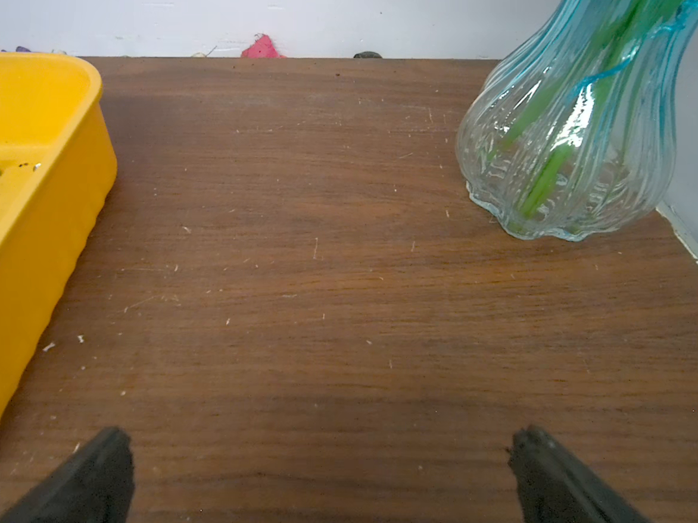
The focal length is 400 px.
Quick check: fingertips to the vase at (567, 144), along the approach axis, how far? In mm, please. ~146 mm.
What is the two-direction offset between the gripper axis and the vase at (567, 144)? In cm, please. 13.1 cm to the right; 3.1 cm up.
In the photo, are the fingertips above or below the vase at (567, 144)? Below.
